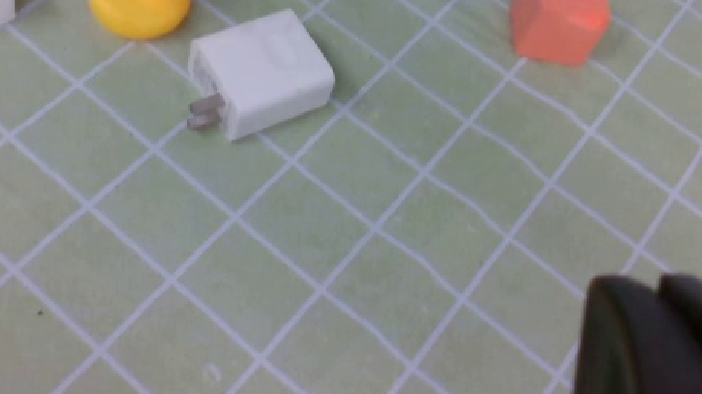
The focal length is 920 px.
Is the charger narrow enough for a 20mm grip? (yes/no)
No.
If the robot picked up the orange block at [562, 9], which horizontal direction would it need to carry it to reach the charger?
Left.
To get to the charger, what vertical direction in the photo does the orange block at [562, 9] need to move in?
Down.
